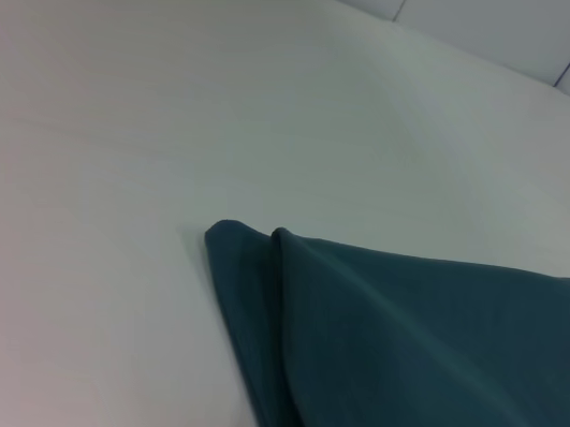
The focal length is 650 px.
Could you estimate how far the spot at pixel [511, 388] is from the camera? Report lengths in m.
Approximately 0.35 metres.

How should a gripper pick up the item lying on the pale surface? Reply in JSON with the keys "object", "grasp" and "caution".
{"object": "dark teal fabric", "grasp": "pinch a folded edge gently and lift slowly", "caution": "avoid snagging the cloth or pressing hard into the surface"}

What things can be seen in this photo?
A dark teal piece of folded fabric is lying on a plain, pale surface.

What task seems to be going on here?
It looks like a cloth item is being handled, perhaps to fold it or pick it up, though one still photo doesn't make the task certain.

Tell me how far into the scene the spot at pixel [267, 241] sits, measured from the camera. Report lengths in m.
Approximately 0.35 metres.

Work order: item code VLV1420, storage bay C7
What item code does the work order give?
The work order gives the item code VLV1420.

